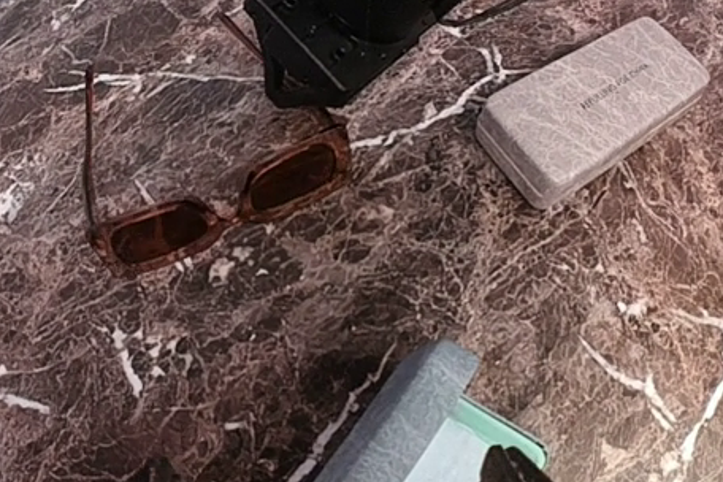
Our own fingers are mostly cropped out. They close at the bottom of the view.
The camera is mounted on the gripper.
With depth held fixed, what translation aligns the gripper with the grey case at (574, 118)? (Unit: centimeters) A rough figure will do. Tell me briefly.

Go 13cm right and 1cm up.

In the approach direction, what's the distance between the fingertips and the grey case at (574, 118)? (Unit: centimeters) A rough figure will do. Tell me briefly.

21cm.

